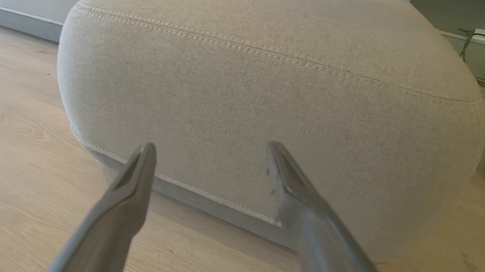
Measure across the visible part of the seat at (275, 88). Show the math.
True size ~ 51.6 cm
Opposite edges: (78, 2), (472, 174)
Size in pixels = sqrt((472 - 78)**2 + (174 - 2)**2) = 430 px
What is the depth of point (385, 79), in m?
0.268
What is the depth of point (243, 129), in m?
0.326
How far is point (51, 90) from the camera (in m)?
0.795
